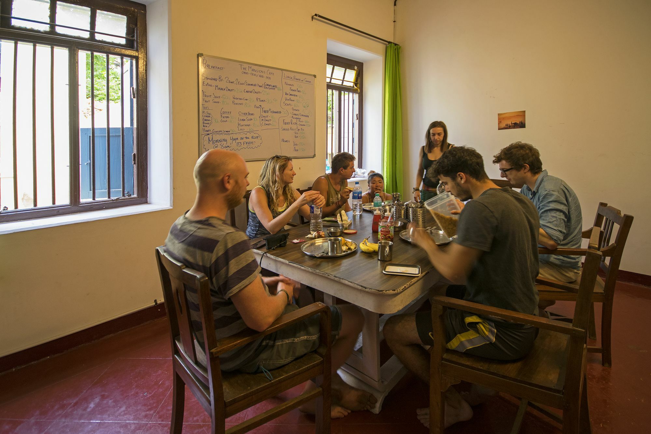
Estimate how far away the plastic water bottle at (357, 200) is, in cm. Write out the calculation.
Edge pixels: (356, 181), (357, 214)
True size ≈ 25.3 cm
Size in the image = √((357 − 356)² + (214 − 181)²) = 33 px
Focal length ≈ 380 px
Distance from the camera = focal length × true size / size in the image = 380 × 25.3 / 33 = 291.3 cm
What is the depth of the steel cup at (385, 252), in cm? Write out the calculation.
Edge pixels: (385, 240), (385, 260)
True size ≈ 9.7 cm
Size in the image = 260 − 240 = 20 px
Distance from the camera = focal length × true size / size in the image = 380 × 9.7 / 20 = 184.3 cm
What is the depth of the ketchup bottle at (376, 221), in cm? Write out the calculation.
Edge pixels: (378, 207), (375, 232)
True size ≈ 16.0 cm
Size in the image = √((378 − 375)² + (232 − 207)²) = 25 px
Distance from the camera = focal length × true size / size in the image = 380 × 16.0 / 25 = 243.2 cm
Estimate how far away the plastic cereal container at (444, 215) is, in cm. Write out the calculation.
Edge pixels: (431, 198), (456, 235)
True size ≈ 21.6 cm
Size in the image = √((456 − 431)² + (235 − 198)²) = 45 px
Distance from the camera = focal length × true size / size in the image = 380 × 21.6 / 45 = 182.4 cm
